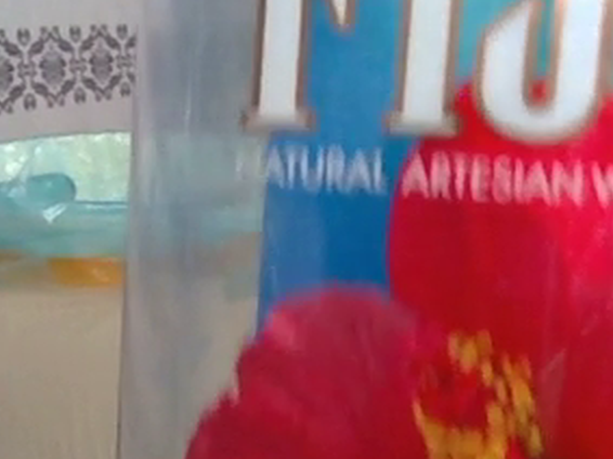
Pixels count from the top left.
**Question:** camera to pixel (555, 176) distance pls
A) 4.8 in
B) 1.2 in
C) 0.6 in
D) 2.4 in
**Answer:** D

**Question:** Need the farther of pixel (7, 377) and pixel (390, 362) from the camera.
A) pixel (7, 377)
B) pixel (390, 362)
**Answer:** A

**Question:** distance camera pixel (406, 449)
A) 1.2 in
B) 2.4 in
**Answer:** B

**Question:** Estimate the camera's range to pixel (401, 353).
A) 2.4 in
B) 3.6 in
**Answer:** A

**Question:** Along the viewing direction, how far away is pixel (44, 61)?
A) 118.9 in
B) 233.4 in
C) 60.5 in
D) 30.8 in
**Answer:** D

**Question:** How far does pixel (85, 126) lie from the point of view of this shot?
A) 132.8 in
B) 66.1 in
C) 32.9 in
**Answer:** C

